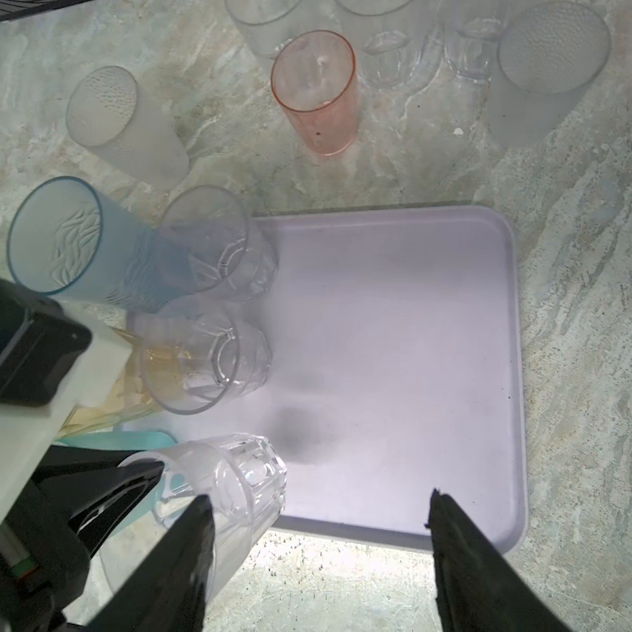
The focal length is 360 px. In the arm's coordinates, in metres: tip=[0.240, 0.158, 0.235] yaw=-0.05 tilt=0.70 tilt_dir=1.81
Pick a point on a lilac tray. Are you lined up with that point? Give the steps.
Lilac tray: at (387, 406)
Spot straight below the gripper: (374, 426)
Gap right in the picture ≈ 0.012 m
Gap up in the picture ≈ 0.017 m
Picture right, in the arm's axes = (cos(yaw), sin(yaw)) = (cos(-0.05), sin(-0.05)) = (0.999, -0.050)
Picture up, in the arm's axes = (-sin(yaw), cos(yaw)) = (0.050, 0.999)
Move = gap right × picture right + gap up × picture up = 0.012 × (0.999, -0.050) + 0.017 × (0.050, 0.999) = (0.013, 0.016) m
Goal = tip + move = (0.240, 0.158) + (0.013, 0.016) = (0.253, 0.174) m
Length of the move = √(0.013² + 0.016²) = 0.021 m
Lined up (within 0.02 m)? 0.021 ≥ 0.02, so no
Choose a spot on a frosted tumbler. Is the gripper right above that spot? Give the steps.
Frosted tumbler: at (117, 121)
Spot straight below the gripper: (374, 426)
Gap right in the picture ≈ -0.211 m
Gap up in the picture ≈ 0.249 m
Picture right, in the arm's axes = (cos(yaw), sin(yaw)) = (cos(-0.05), sin(-0.05)) = (0.999, -0.050)
Picture up, in the arm's axes = (-sin(yaw), cos(yaw)) = (0.050, 0.999)
Move = gap right × picture right + gap up × picture up = -0.211 × (0.999, -0.050) + 0.249 × (0.050, 0.999) = (-0.198, 0.259) m
Goal = tip + move = (0.240, 0.158) + (-0.198, 0.259) = (0.042, 0.417) m
Length of the move = √((-0.198)² + 0.259²) = 0.326 m
Lined up (within 0.02 m)? 0.326 ≥ 0.02, so no
